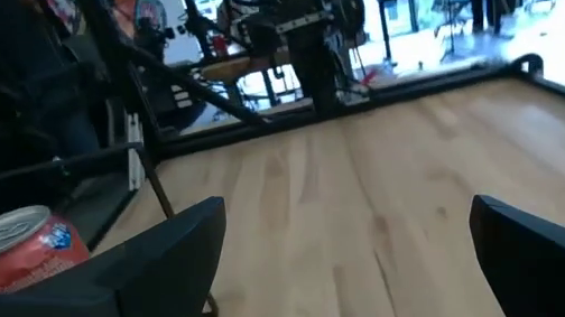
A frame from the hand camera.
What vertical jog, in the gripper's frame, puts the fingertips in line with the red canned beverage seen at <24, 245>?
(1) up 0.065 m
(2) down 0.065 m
2

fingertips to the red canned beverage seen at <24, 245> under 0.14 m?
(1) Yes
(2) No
2

